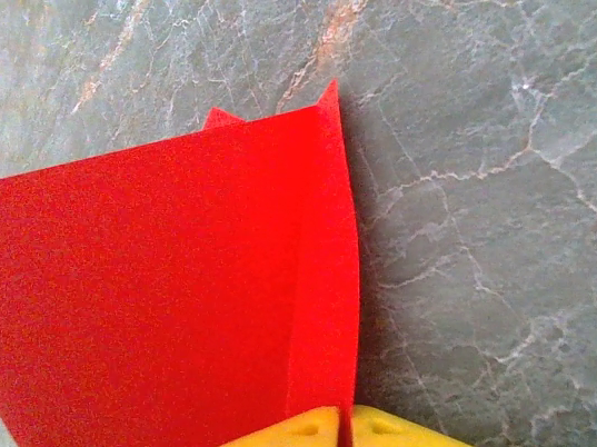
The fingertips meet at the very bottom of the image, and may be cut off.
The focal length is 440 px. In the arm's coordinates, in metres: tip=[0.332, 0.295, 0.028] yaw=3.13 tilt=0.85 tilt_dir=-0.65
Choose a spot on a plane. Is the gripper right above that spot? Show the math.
Plane: at (151, 311)
Spot straight below the gripper: (374, 415)
Offset right in the picture ≈ -0.046 m
Offset up in the picture ≈ 0.022 m
Picture right, in the arm's axes = (cos(yaw), sin(yaw)) = (cos(3.13), sin(3.13)) = (-1.000, 0.012)
Picture up, in the arm's axes = (-sin(yaw), cos(yaw)) = (-0.012, -1.000)
Move = offset right * picture right + offset up * picture up = -0.046 * (-1.000, 0.012) + 0.022 * (-0.012, -1.000) = (0.046, -0.023) m
Goal = tip + move = (0.332, 0.295) + (0.046, -0.023) = (0.378, 0.272) m
Distance to move = sqrt(0.046^2 + (-0.023)^2) = 0.051 m
Lined up (within 0.02 m)? 0.051 >= 0.02, so no
